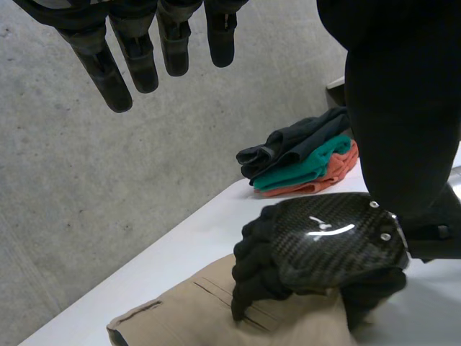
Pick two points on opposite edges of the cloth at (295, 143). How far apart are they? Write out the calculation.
Physical size ≈ 7.8 cm
Endpoints: (287, 127), (303, 160)
Size in the image = √((303 - 287)² + (160 - 127)²) = 37 px
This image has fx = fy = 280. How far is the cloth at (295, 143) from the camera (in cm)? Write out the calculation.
Depth = focal length × physical size / size in the image = 280 × 7.8 / 37 = 59.0 cm
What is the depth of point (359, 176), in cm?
61.7
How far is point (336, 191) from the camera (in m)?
0.591
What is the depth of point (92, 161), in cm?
67.7
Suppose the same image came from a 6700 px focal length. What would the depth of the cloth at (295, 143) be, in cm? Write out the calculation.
Depth = focal length × physical size / size in the image = 6700 × 7.8 / 37 = 1412.4 cm
